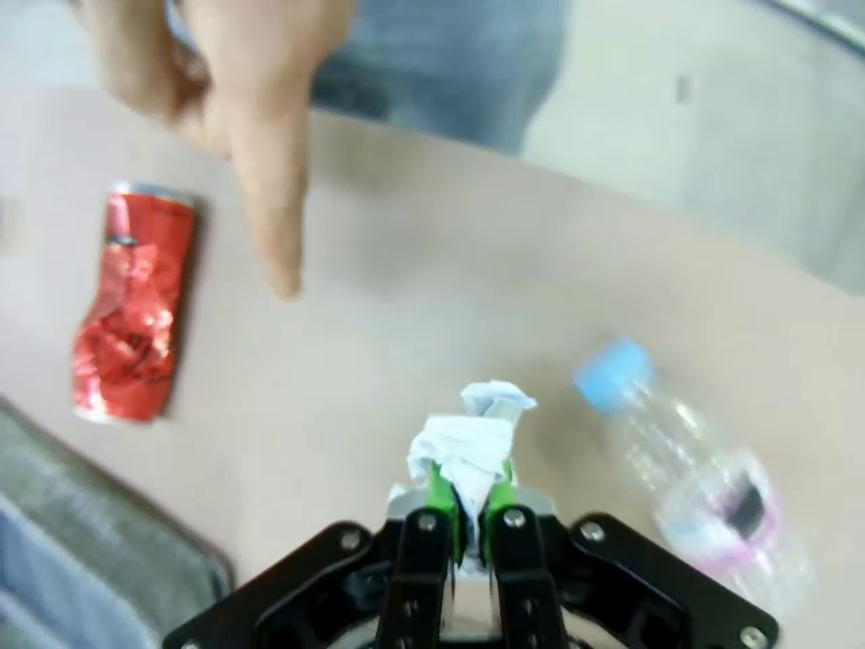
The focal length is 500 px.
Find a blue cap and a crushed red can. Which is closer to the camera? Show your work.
Blue cap: at (604, 379), depth ≈ 19.1 cm
Crushed red can: at (125, 352), depth ≈ 22.5 cm
Depths: 19.1 < 22.5
Closer to the camera: blue cap
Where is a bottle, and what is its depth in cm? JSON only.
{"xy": [707, 490], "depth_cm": 17.3}
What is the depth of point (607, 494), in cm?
22.6
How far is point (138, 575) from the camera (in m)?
0.201
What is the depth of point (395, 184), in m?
0.238
